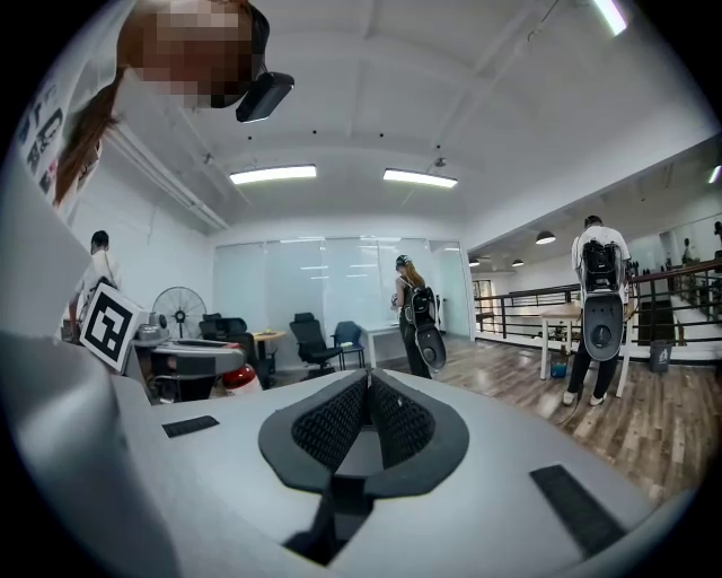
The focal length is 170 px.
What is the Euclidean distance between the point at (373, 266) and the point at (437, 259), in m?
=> 1.68 metres.
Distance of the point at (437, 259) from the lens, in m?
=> 3.86 metres.
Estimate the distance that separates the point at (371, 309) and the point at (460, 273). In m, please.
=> 2.19 metres.
